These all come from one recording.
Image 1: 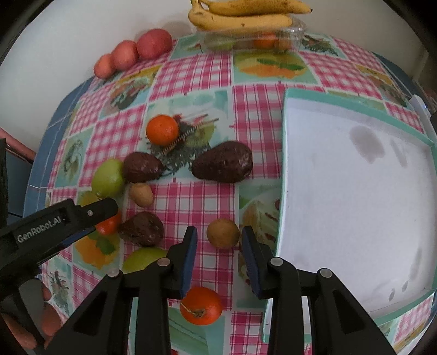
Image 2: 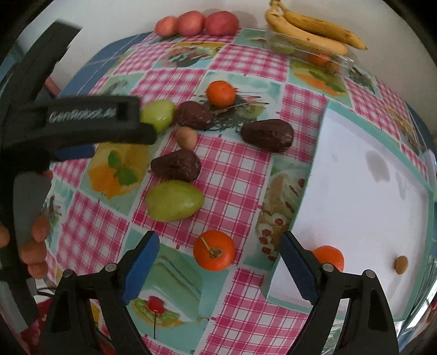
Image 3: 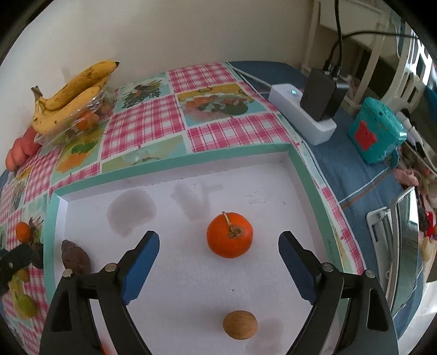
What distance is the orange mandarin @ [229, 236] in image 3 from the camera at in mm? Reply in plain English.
Maybe 112 mm.

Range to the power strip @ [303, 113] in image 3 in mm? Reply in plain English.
That's 187 mm.

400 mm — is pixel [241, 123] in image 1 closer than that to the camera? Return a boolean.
True

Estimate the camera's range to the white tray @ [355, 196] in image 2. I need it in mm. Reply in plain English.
About 146 mm from the camera.

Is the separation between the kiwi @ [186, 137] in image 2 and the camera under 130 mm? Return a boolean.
False

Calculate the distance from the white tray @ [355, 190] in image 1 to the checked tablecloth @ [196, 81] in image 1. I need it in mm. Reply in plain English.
It comes to 232 mm.

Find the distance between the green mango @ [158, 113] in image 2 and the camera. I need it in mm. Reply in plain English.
168 mm or so.

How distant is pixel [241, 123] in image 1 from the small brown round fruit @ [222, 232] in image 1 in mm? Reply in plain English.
Around 114 mm, point to point.

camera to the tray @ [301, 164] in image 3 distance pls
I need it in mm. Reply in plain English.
Depth: 146 mm.

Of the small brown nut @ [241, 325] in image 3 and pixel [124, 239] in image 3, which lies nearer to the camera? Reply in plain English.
Looks like the small brown nut @ [241, 325] in image 3.

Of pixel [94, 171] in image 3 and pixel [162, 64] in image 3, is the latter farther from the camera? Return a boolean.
True

